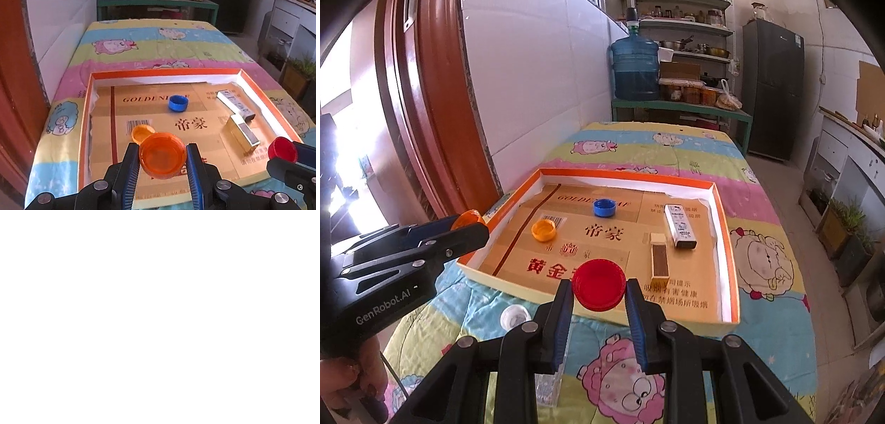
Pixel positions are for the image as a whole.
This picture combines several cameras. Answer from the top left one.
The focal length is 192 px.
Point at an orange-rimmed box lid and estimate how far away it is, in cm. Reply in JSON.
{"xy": [164, 73], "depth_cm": 34.7}
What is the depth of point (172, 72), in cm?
35.0
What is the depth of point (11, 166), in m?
0.234
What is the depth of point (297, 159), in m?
0.143
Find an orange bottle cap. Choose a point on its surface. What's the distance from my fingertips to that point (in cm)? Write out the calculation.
Where the fingertips would meet: at (163, 148), depth: about 13.1 cm
Orange bottle cap: at (162, 154), depth: about 12.1 cm
Ahead = object depth - fingertip depth = 12.1 - 13.1 = -1.0 cm
Right of the fingertips: about -0.1 cm
Down from the fingertips: about 0.2 cm
Total distance = sqrt(ahead^2 + right^2 + down^2) = sqrt((-1.0)^2 + (-0.1)^2 + 0.2^2) = 1.0 cm
